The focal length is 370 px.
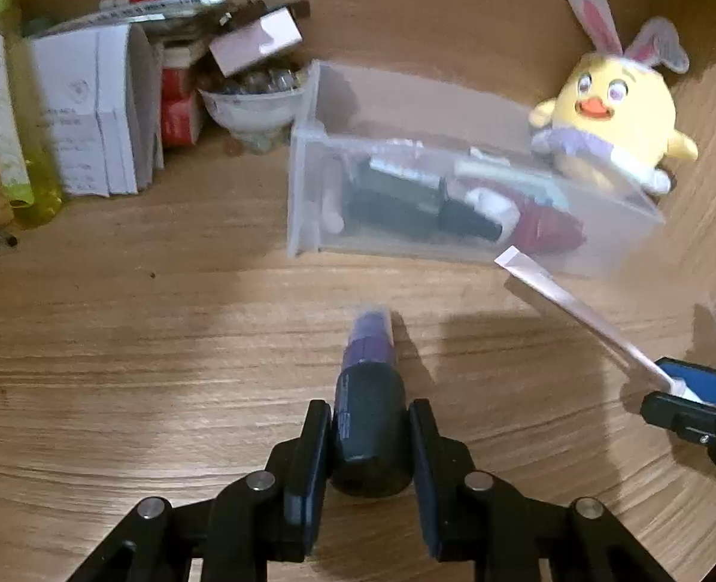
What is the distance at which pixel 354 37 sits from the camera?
31.8cm

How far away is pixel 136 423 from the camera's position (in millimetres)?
131

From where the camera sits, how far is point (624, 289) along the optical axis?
24.9 cm

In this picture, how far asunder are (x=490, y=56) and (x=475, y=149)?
0.148 m

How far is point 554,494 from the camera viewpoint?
133 mm

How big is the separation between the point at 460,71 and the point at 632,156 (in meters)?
0.212

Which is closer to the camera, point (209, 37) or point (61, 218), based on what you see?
point (61, 218)

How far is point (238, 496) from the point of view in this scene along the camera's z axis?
7.0 cm

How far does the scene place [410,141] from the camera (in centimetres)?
32.0

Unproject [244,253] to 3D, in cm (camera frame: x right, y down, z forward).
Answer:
(-6.7, -2.3, 21.0)

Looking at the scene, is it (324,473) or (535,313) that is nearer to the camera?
(324,473)

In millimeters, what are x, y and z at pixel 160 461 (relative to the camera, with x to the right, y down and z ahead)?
(-82, 68, 123)

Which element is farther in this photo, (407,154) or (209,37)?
(209,37)

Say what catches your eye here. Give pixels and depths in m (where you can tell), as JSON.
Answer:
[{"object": "wooden desk", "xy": [132, 351], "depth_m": 0.154}, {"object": "tube", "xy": [569, 303]}, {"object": "purple bottle", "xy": [369, 345], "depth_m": 0.141}, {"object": "yellow-green bottle", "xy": [21, 106]}, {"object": "bowl", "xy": [252, 106], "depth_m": 0.262}, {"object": "bin", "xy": [306, 196], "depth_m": 0.182}]

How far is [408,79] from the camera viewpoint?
27.3cm

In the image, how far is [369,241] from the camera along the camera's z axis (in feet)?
0.702

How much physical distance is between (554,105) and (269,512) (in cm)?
49.8

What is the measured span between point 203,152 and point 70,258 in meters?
0.152
